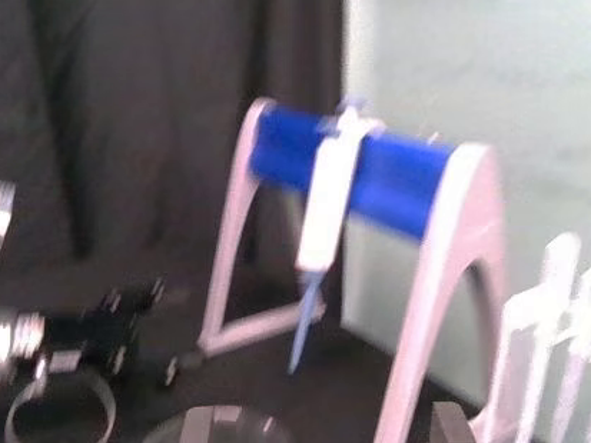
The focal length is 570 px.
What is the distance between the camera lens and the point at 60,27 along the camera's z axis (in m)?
0.785

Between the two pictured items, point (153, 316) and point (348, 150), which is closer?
point (348, 150)

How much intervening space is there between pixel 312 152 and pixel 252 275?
1.200 feet

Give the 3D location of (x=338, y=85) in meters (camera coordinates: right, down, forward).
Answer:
(0.072, -0.231, 0.972)

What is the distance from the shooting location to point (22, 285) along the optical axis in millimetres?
800

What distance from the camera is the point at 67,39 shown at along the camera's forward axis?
0.794m

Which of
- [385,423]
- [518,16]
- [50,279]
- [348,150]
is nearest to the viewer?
[385,423]

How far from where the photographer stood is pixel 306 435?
20.49 inches

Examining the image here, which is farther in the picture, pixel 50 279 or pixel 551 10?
pixel 50 279

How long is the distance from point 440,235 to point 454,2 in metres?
0.559

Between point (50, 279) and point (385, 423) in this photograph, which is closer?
point (385, 423)

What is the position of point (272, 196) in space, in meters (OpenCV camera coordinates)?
(-0.042, -0.044, 1.019)

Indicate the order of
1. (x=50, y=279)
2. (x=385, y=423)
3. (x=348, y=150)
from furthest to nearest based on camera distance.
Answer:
1. (x=50, y=279)
2. (x=348, y=150)
3. (x=385, y=423)

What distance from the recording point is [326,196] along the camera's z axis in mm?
454

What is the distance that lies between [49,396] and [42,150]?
0.392 metres

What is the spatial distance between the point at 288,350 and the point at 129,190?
0.413 metres

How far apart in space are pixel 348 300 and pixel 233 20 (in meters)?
0.591

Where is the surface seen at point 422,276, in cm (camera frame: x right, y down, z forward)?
(8.8, 3.8, 39.1)

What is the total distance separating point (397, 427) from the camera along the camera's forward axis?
41.1 centimetres

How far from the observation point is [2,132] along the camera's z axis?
76.8 cm

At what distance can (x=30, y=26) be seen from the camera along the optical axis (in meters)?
0.755

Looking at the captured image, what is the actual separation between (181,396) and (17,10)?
0.545 metres

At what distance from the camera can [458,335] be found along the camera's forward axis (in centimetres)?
95.2
